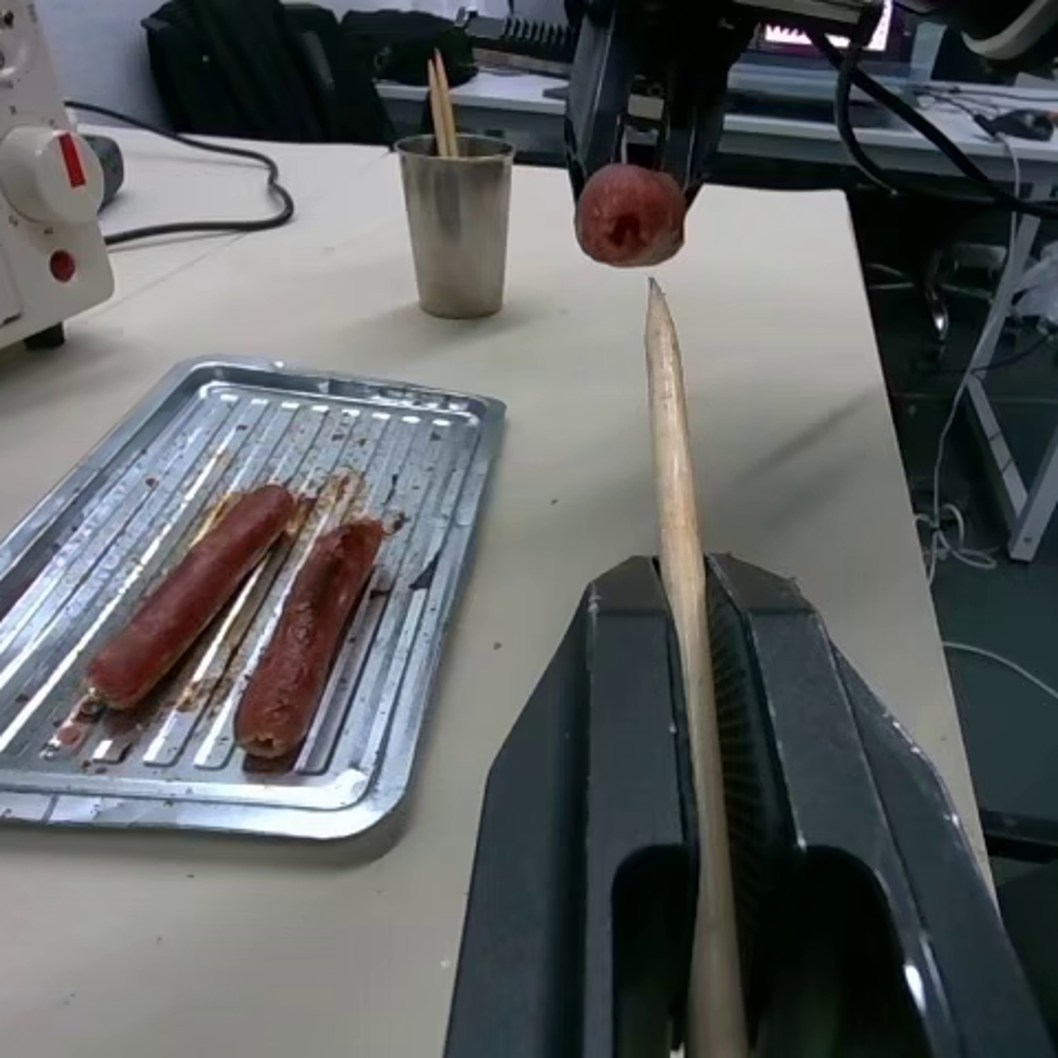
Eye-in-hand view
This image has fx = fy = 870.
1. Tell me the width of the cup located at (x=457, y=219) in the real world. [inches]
2.0 inches
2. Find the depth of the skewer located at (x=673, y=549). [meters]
0.100 meters
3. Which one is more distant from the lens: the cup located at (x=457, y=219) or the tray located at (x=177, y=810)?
the cup
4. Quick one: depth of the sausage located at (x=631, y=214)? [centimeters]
22.4 centimeters
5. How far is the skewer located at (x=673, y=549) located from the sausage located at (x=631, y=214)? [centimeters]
15.0 centimeters
